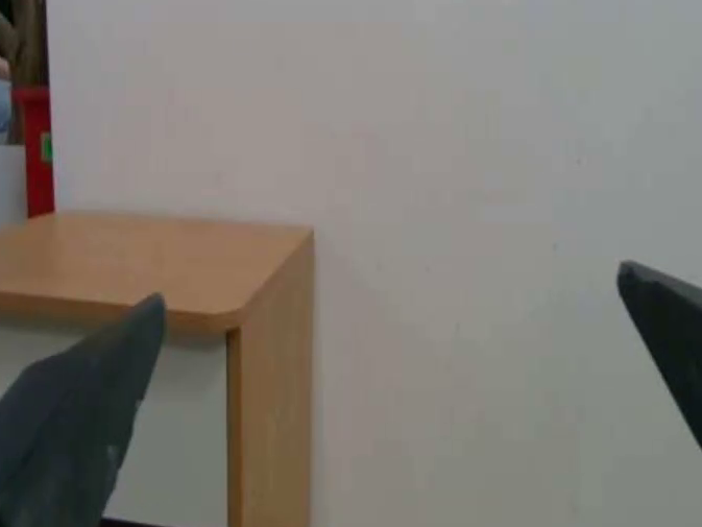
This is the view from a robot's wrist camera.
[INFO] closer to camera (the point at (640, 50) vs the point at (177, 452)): the point at (177, 452)
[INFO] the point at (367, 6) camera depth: 0.680 m
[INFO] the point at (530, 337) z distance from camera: 0.738 m
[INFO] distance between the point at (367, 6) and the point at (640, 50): 0.362 m
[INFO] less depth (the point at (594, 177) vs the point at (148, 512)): the point at (148, 512)
